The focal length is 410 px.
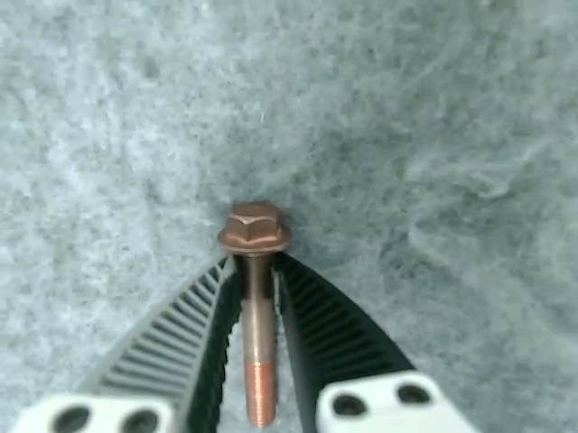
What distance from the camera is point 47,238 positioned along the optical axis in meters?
0.124

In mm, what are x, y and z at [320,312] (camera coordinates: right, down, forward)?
(8, 23, 99)

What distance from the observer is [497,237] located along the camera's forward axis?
122 mm

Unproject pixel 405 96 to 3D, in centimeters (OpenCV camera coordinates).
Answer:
(3.3, -3.4, 11.2)

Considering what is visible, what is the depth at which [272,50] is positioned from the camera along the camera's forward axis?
0.360 ft

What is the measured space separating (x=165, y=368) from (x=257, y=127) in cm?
6.7

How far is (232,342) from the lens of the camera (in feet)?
0.442

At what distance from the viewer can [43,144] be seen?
117 millimetres

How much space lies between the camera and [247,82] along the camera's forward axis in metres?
0.112

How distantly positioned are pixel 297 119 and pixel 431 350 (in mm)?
85

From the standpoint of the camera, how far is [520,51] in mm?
108

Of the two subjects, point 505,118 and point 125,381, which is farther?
point 505,118

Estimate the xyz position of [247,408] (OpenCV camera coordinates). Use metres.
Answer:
(-0.014, 0.065, 0.140)

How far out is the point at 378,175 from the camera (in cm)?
11.8

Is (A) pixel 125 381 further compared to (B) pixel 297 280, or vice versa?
(B) pixel 297 280

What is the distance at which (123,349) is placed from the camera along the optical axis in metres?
0.087

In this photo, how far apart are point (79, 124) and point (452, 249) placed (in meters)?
0.115

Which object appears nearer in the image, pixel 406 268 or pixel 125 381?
pixel 125 381

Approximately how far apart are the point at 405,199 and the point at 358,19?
0.051m

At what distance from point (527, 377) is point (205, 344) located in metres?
0.110

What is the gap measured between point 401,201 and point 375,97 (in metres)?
0.031
